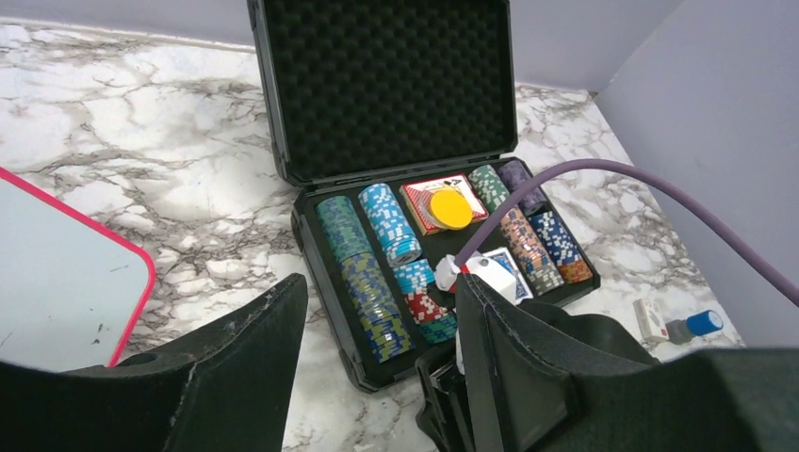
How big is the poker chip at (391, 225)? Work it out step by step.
Real size: about 9.3 cm
Opposite edges: (372, 184), (408, 262)
Apparent size = sqrt((408 - 372)^2 + (262 - 184)^2) = 86 px
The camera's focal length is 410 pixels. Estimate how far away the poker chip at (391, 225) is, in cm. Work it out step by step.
Depth = focal length * real size / apparent size = 410 * 9.3 / 86 = 44.3 cm
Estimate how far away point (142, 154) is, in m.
0.44
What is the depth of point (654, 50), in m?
0.77
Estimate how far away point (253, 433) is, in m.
0.09
